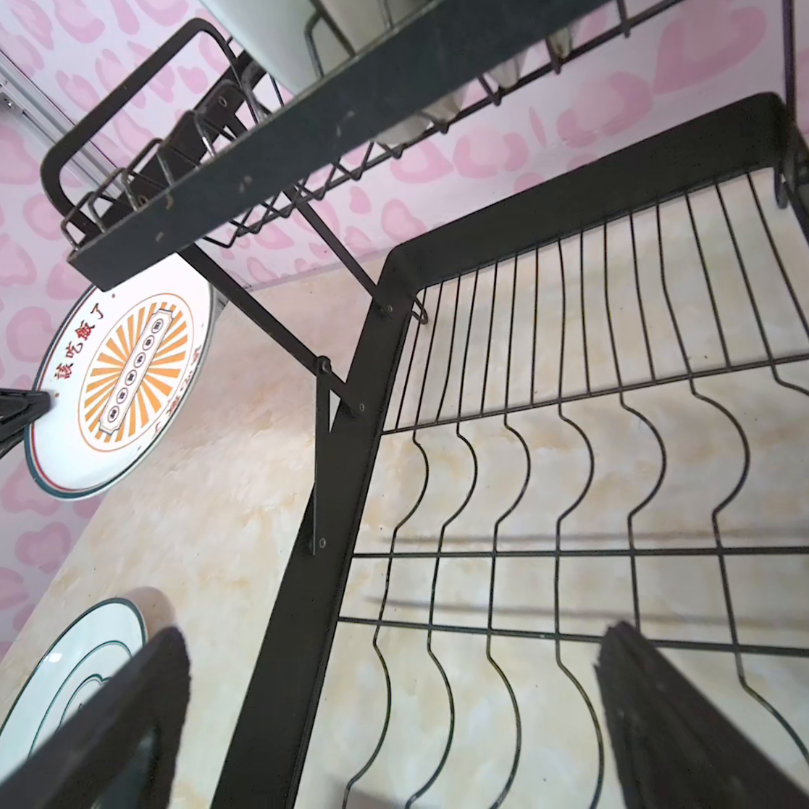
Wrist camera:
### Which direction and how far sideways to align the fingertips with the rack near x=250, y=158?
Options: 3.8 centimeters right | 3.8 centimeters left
3.8 centimeters left

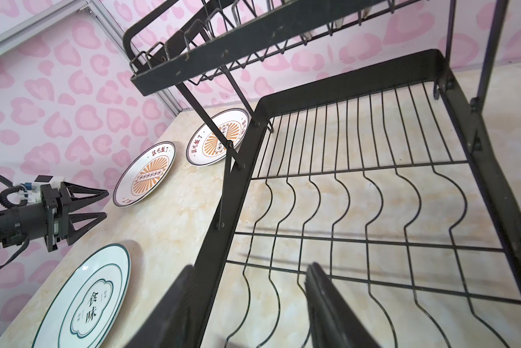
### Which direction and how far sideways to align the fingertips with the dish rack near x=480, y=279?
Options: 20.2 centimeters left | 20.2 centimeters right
20.2 centimeters right

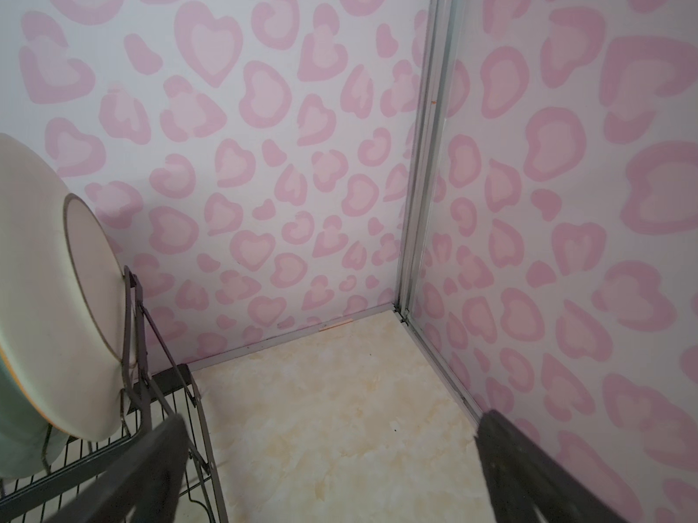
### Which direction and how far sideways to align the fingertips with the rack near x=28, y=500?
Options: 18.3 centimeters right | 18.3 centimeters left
18.3 centimeters left

